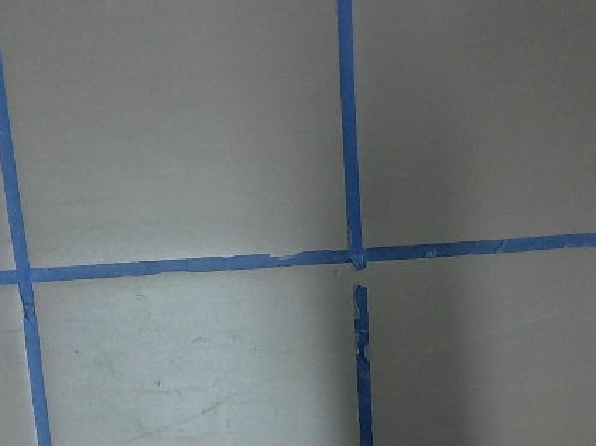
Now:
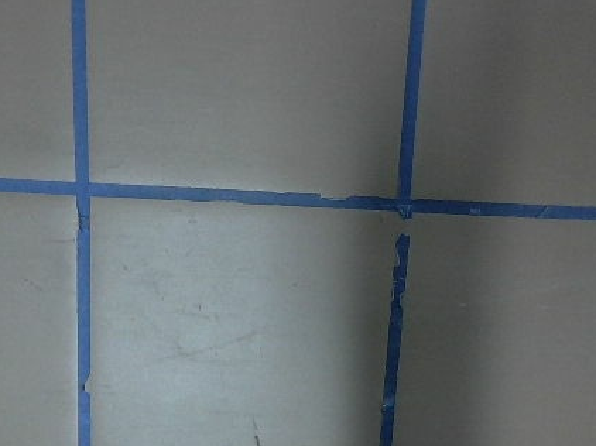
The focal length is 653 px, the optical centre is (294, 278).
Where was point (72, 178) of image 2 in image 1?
[12, 266]
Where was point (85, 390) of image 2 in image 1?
out of view
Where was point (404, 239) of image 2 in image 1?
[362, 290]
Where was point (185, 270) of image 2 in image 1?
[139, 347]
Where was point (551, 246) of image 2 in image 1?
[514, 280]
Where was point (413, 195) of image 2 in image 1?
[364, 244]
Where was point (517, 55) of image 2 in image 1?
[453, 91]
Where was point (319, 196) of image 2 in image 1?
[269, 257]
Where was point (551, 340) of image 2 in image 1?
[527, 377]
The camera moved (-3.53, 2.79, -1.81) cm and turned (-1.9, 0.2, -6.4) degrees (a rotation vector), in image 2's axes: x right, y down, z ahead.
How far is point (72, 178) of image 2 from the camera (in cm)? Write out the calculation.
Same point in image 1: (12, 266)
Lens distortion: small
Corrected for the turn = (12, 266) rotated by (1.9, -0.2, 6.4) degrees = (13, 213)
Parallax in x = 13 - 72 = -59 px
Pixels from centre = 13 - 294 = -281 px
Depth = (focal length * move right - pixels from centre * move ahead) / parallax = (653 * (-3.53) - (-281) * (-1.81)) / (-59) = (-2305.09 - 508.61) / (-59) = -2813.7 / (-59) = 47.7 cm
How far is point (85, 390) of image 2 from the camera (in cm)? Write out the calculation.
Same point in image 1: out of view, so can't triangulate
Estimated depth ≈ 51.3 cm
